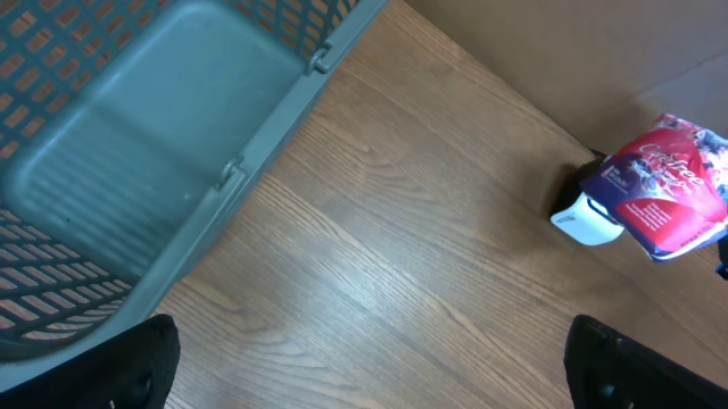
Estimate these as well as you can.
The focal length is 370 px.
How much distance separates the camera from the scanner at [584, 219]? Use inches. Number only. Answer: 22
How much distance separates the camera from the packet at [671, 186]? Use inches. Number only. Answer: 15
How much distance separates the camera from point [396, 310]? Use inches. Number only. Answer: 20
How much distance separates the camera from point [572, 84]? Use inches. Number only. Answer: 23
